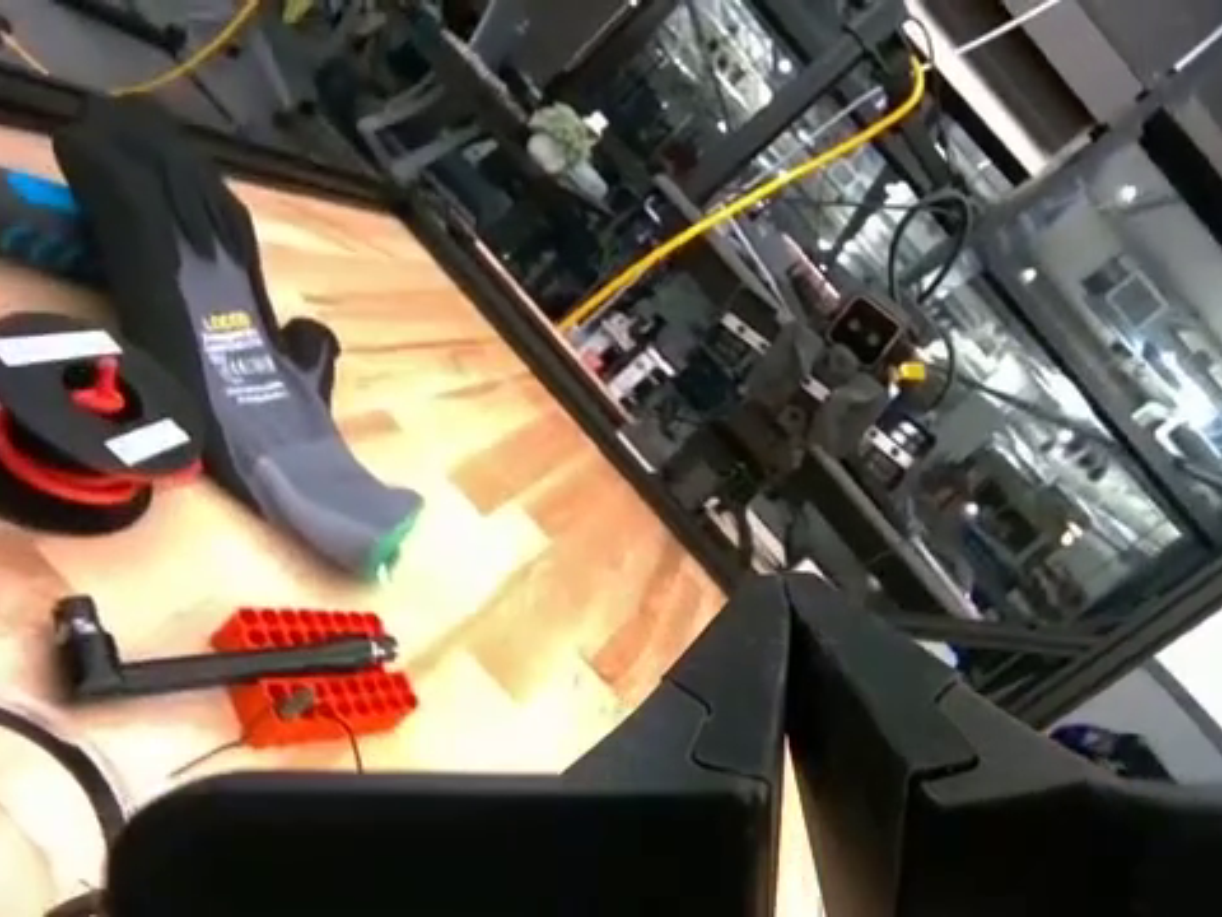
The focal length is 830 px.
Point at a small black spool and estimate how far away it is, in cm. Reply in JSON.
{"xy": [59, 434], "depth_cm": 24.7}
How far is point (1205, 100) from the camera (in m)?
2.283
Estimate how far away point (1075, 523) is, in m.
3.429
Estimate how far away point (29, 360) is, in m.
0.256
